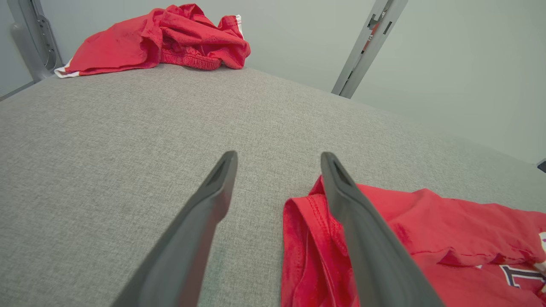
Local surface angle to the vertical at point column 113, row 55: 74 deg
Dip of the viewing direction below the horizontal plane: 45 deg
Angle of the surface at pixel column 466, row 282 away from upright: 79 deg
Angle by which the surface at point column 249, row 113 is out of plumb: 90 deg
